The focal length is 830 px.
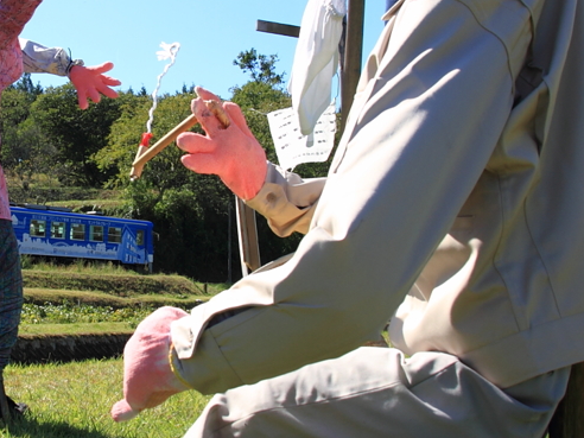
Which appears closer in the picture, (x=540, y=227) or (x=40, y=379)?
(x=540, y=227)

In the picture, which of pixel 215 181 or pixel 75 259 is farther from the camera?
pixel 215 181

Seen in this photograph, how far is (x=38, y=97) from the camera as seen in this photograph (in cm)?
6700

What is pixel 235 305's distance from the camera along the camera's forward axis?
121 cm

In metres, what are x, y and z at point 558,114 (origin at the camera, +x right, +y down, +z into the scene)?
(0.47, -0.19, 1.48)

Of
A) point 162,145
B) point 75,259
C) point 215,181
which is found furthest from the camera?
point 215,181

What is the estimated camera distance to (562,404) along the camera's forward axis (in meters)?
1.57

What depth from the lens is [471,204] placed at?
4.82 ft

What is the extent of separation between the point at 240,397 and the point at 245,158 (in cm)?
99

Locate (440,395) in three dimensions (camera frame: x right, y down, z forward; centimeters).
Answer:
(24, 29, 140)

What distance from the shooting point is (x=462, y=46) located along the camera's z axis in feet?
4.42

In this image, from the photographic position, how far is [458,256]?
1.47 meters

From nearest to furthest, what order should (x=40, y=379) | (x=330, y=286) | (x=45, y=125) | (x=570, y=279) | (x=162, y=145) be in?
(x=330, y=286), (x=570, y=279), (x=162, y=145), (x=40, y=379), (x=45, y=125)

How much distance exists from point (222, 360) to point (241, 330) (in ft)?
0.17

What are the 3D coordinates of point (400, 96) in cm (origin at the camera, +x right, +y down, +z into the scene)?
(17, -19, 131)

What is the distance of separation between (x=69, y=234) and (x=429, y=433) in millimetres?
28903

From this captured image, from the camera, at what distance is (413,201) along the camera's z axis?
1208mm

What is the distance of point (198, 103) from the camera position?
7.80ft

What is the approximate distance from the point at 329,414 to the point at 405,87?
1.83ft

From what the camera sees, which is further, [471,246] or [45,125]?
[45,125]

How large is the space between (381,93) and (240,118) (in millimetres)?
1157

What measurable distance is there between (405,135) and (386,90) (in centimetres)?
12

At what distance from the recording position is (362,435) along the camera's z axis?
1.41 meters
